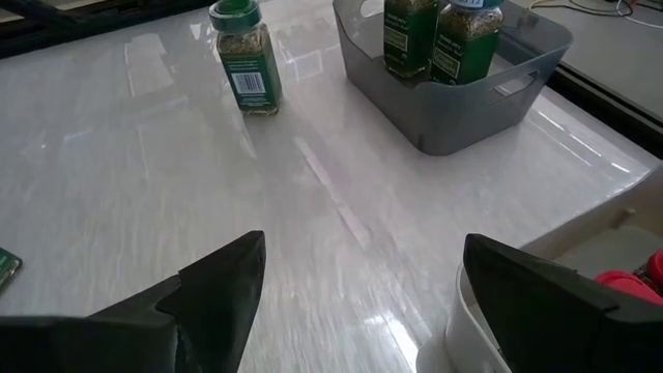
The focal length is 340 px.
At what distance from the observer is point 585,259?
0.231 metres

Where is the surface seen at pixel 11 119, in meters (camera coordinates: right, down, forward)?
(-0.389, -0.083, 0.401)

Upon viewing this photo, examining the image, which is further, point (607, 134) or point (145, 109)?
point (145, 109)

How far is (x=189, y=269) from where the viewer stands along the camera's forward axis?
0.076 meters

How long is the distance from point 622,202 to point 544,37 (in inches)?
6.34

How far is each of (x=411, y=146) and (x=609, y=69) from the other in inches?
85.95

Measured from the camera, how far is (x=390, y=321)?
22.0 centimetres

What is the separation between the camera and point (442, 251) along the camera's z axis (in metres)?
0.249

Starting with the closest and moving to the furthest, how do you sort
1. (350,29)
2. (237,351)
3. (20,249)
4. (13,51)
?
(237,351), (20,249), (350,29), (13,51)

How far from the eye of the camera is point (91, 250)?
0.273 metres

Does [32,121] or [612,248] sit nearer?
[612,248]

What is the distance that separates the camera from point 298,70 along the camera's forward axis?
41.6 cm

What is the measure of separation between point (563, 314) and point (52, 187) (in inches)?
16.20

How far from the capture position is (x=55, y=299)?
9.75 inches

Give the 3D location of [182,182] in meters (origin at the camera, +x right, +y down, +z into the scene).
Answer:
(-0.141, -0.005, 0.312)

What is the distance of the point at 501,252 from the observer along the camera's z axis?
8.8 cm

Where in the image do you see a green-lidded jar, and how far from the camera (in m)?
(246, 56), 0.306 m

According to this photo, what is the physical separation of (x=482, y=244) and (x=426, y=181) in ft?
0.655
